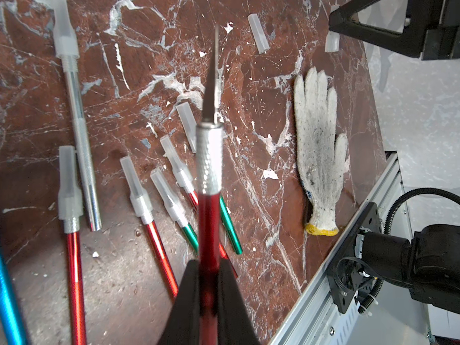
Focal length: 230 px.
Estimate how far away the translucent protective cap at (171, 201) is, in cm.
17.3
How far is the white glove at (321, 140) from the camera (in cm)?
30.9
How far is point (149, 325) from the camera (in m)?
0.164
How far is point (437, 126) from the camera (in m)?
0.496
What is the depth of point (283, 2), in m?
0.305
